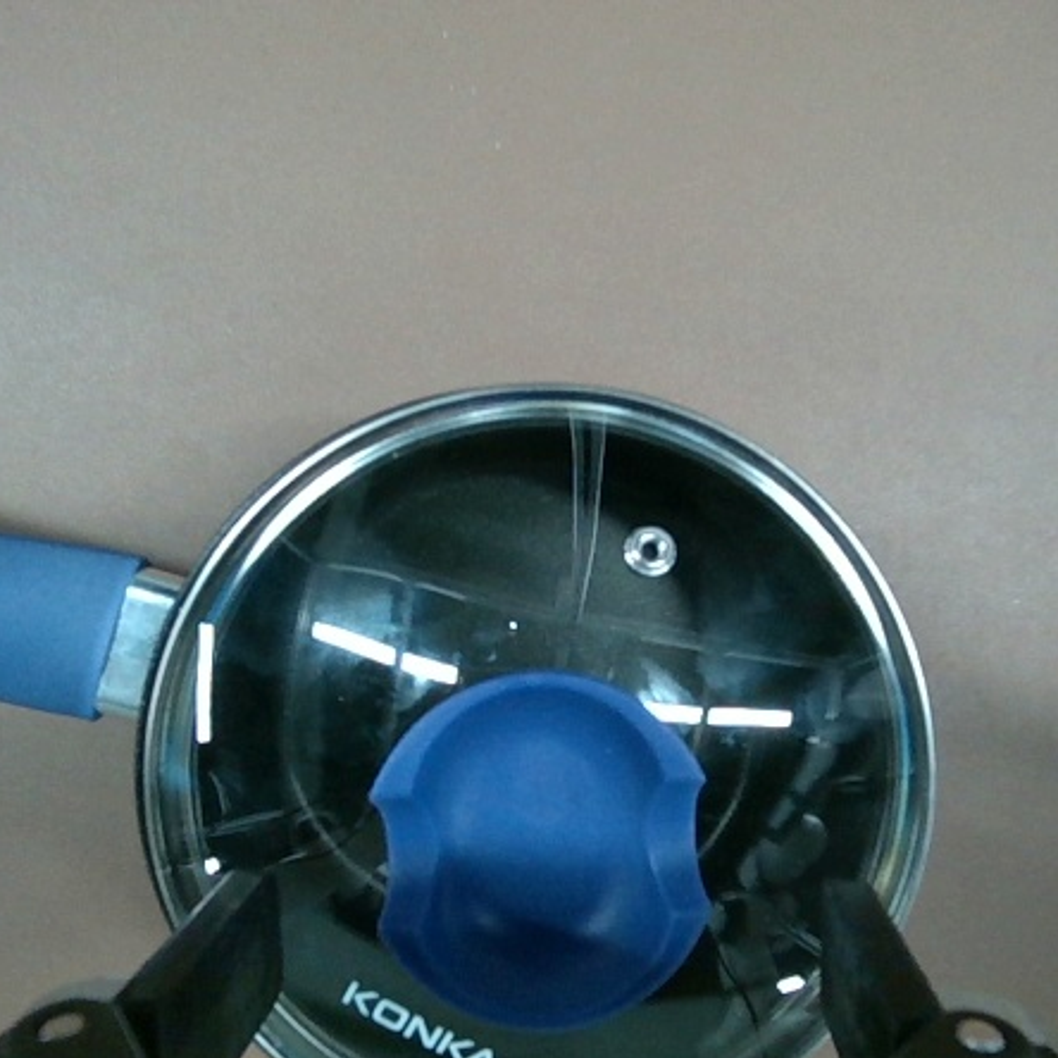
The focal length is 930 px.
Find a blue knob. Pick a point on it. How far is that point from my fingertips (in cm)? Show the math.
Where the fingertips would meet: at (552, 931), depth ~ 16.4 cm
Blue knob: at (546, 904), depth ~ 16.4 cm
Ahead = object depth - fingertip depth = 16.4 - 16.4 = 0.0 cm
Right of the fingertips ~ -0.1 cm
Down from the fingertips ~ -0.5 cm
Total distance = sqrt(ahead**2 + right**2 + down**2) = sqrt(0.0**2 + (-0.1)**2 + (-0.5)**2) = 0.5 cm
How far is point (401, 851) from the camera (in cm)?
15.8
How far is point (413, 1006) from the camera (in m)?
0.199
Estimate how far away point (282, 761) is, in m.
0.202
